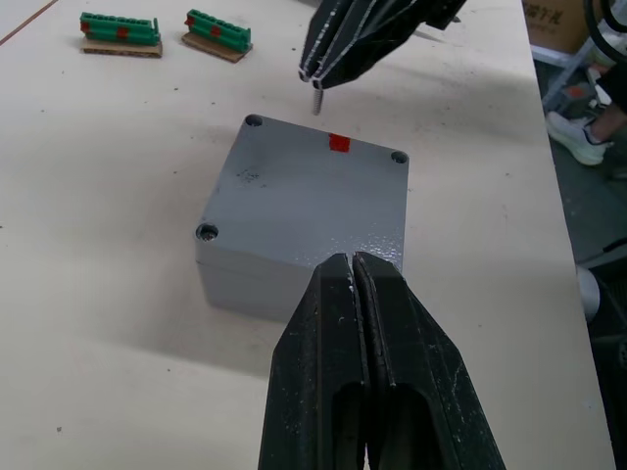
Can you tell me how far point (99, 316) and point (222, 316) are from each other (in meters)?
0.050

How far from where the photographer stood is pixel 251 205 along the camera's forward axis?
0.141 metres

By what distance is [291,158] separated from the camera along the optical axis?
0.157 meters

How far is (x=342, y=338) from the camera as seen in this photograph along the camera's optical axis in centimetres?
6.4

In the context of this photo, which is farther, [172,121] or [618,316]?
[618,316]

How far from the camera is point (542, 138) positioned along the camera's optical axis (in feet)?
0.945

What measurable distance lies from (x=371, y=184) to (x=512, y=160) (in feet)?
0.532

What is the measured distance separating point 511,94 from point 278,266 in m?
0.282

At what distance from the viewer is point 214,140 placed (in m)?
0.225

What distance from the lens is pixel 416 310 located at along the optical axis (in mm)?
70

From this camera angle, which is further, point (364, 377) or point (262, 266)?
point (262, 266)

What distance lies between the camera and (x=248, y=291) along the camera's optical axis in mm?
153

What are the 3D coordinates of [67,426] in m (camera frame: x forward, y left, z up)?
(0.137, 0.089, -0.069)

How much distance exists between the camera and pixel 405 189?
0.522ft

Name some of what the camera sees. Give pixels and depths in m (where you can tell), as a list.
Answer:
- lid [304, 201]: 0.145 m
- small screw [316, 101]

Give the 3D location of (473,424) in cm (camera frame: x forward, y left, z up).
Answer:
(5.5, -2.3, -2.7)

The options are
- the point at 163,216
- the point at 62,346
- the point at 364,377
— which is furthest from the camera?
the point at 163,216
